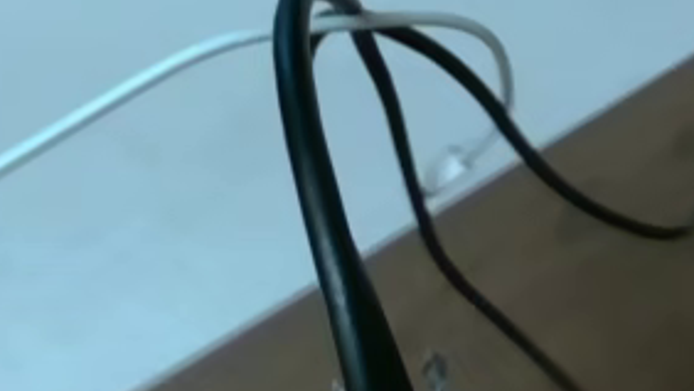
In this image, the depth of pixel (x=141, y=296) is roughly 0.612 m.
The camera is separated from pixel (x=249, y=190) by 0.575 m.
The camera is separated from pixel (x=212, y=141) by 0.551 m.
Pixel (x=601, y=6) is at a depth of 0.534 m.
